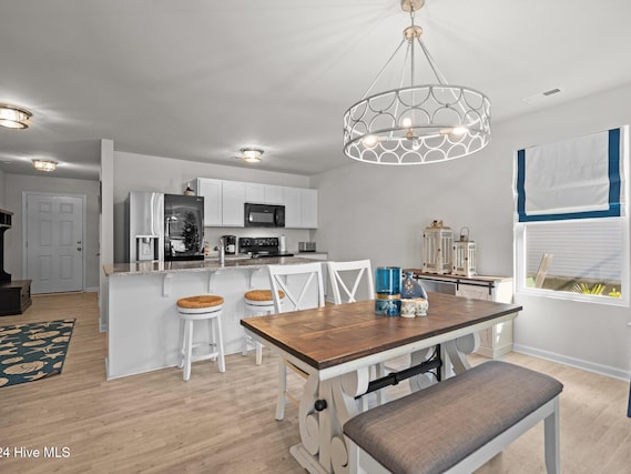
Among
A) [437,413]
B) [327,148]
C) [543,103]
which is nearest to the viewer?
[437,413]

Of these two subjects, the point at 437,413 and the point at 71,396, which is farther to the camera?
the point at 71,396

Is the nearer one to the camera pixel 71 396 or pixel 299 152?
pixel 71 396

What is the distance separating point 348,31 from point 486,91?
1.51m

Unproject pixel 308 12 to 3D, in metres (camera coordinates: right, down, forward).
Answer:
(-0.04, -1.29, 1.89)

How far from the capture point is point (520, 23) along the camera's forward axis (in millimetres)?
1929

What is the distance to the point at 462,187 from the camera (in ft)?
12.8

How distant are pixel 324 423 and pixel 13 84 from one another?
355cm

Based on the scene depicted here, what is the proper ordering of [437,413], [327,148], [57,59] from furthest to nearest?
[327,148]
[57,59]
[437,413]

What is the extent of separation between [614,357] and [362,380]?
281 cm

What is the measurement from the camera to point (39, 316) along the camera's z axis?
517 cm

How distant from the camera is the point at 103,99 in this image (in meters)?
3.09

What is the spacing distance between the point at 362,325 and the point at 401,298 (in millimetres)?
388

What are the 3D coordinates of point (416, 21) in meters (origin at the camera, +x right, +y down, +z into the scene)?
(0.60, -1.28, 1.93)

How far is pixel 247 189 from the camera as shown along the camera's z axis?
5748 millimetres

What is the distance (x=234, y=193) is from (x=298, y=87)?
3.10 m

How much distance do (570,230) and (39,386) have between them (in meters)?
5.04

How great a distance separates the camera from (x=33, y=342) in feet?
12.9

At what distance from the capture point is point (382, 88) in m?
2.78

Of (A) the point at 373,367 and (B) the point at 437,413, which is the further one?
(A) the point at 373,367

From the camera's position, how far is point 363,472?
54.6 inches

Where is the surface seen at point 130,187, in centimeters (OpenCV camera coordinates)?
(-284, -77, 511)

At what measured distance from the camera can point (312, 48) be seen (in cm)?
223
